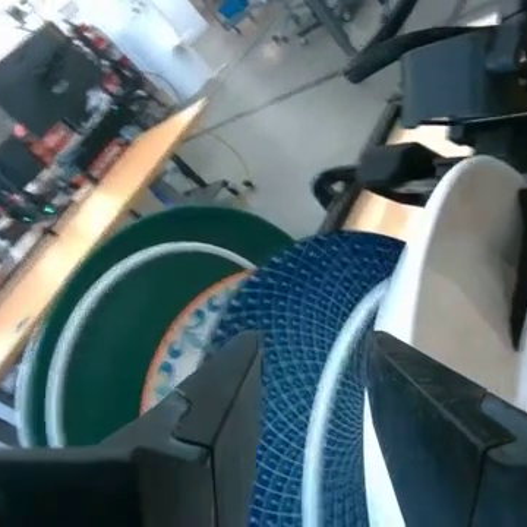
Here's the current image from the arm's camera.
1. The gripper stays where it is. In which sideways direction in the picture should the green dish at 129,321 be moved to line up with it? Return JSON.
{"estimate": "right"}
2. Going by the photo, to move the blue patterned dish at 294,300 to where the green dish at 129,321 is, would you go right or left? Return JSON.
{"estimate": "left"}
